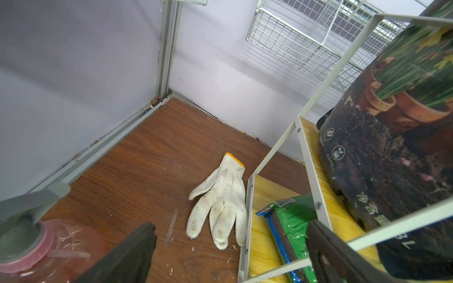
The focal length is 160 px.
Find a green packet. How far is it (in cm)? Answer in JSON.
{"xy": [288, 214], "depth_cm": 26.9}
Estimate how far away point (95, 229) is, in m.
0.24
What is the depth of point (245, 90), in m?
0.50
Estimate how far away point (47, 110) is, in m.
0.24
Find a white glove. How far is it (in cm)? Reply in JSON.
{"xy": [224, 197], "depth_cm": 33.4}
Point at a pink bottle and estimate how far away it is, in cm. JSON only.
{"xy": [63, 249], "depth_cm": 16.1}
